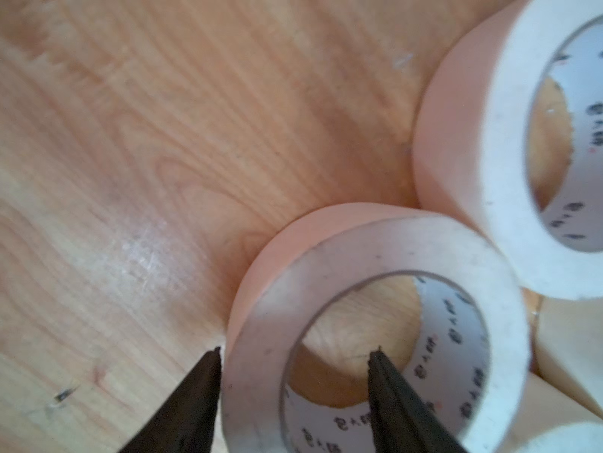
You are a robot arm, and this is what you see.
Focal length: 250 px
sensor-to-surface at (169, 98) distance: 10 centimetres
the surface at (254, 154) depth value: 11 centimetres
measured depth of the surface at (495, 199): 10 centimetres
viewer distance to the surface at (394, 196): 13 centimetres
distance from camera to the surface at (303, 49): 11 centimetres
